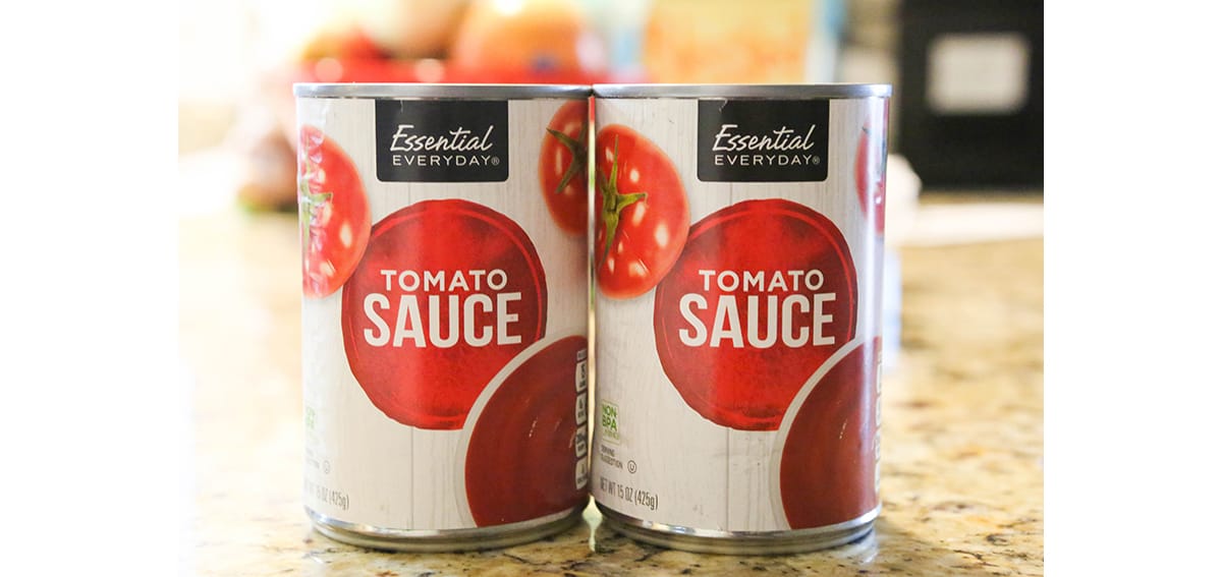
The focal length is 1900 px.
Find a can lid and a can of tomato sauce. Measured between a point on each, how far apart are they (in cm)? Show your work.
Can lid: pixel (743, 91), depth: about 46.1 cm
Can of tomato sauce: pixel (444, 311), depth: about 46.9 cm
Difference across the image: about 9.1 cm
Depth difference = 46.9 - 46.1 = 0.8 cm
Distance = sqrt(difference across the image^2 + depth difference^2) = sqrt(9.1^2 + 0.8^2) = 9.1 cm
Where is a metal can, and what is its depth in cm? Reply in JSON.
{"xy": [737, 311], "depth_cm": 46.8}
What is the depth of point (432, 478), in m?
0.47
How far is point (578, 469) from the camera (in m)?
0.49
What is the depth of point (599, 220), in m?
0.49
